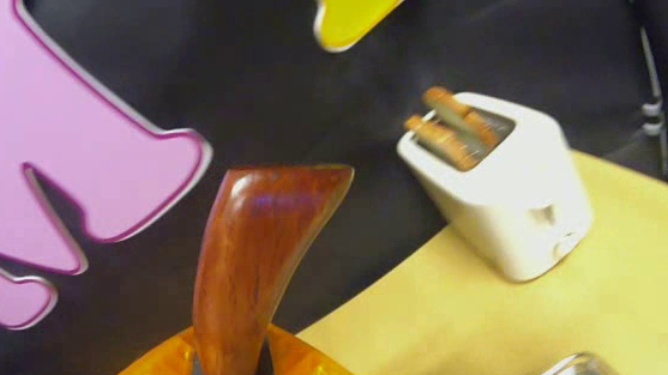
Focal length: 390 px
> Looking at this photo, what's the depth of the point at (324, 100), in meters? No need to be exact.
Around 0.37 meters.
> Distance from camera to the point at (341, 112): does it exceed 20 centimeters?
yes
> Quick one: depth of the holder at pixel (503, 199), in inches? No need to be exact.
The depth is 12 inches.
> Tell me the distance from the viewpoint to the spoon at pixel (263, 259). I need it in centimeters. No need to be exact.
9 centimeters or so.
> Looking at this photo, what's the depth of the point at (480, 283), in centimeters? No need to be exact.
About 44 centimeters.
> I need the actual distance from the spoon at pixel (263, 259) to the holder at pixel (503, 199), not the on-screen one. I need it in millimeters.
Straight line: 277 millimeters.
